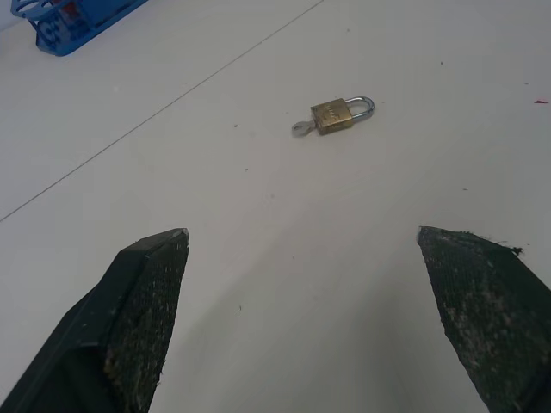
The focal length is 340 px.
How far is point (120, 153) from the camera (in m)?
0.268
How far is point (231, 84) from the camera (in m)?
0.286
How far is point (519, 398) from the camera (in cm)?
6.2
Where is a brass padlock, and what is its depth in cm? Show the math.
Location: (333, 116)
Edge pixels: (293, 127), (374, 104)
Size in pixels = sqrt((374 - 293)**2 + (127 - 104)**2) = 84 px
True size ~ 5.6 cm
Distance from the camera = focal length * true size / size in pixels = 340 * 5.6 / 84 = 22.7 cm
